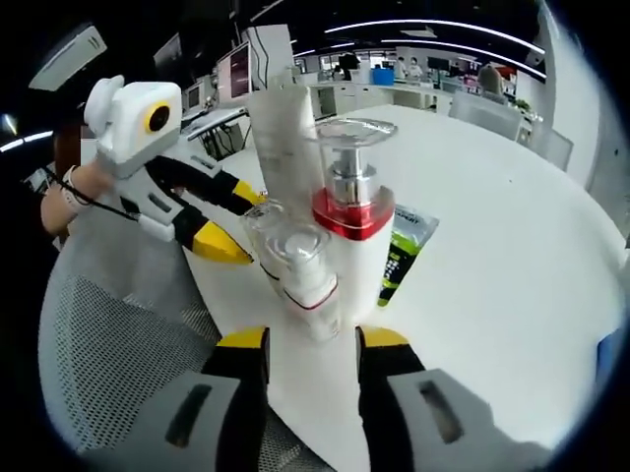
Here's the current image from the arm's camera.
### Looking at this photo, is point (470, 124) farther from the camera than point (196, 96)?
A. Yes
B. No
B

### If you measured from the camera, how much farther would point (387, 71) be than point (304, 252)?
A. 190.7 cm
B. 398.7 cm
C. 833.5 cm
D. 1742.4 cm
A

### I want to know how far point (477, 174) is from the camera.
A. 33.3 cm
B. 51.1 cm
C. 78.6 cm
A

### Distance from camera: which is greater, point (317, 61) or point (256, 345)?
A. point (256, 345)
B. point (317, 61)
B

